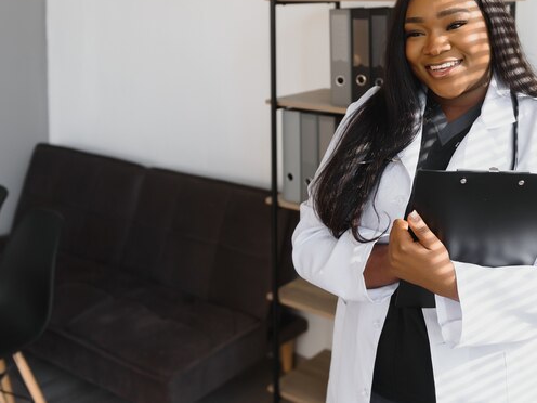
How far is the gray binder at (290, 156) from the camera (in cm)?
264.3
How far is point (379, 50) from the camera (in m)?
2.365
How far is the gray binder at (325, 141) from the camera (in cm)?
252.3
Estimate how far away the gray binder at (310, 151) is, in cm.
258.2
